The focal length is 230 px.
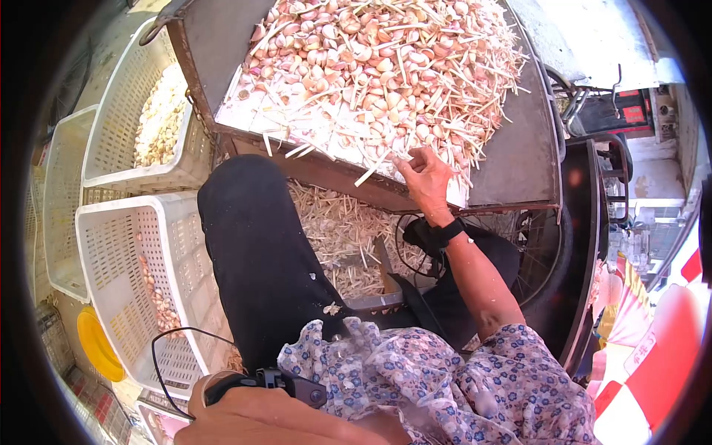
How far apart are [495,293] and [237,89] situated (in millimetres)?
523

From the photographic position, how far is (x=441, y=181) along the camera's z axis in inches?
13.11

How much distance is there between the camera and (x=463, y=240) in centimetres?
32.4

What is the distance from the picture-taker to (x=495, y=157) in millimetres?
465

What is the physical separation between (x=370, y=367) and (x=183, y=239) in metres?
0.443

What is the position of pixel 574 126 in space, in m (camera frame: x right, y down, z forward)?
(5.937, -3.116, 4.042)

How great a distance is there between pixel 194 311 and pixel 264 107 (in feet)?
1.456

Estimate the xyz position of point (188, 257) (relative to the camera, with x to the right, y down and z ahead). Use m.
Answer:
(-0.400, 0.053, 0.375)

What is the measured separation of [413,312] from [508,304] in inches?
6.74

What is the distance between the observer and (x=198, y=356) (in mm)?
327

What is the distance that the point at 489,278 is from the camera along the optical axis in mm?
302

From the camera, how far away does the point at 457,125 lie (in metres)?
0.438

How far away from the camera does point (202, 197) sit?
22.2 cm

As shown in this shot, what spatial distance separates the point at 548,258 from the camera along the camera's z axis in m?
0.573

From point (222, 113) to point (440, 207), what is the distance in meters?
0.384

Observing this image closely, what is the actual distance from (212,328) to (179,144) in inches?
17.75

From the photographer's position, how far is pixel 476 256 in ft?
1.031

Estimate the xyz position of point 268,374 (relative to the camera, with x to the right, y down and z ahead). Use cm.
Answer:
(-8.1, 11.1, 14.2)
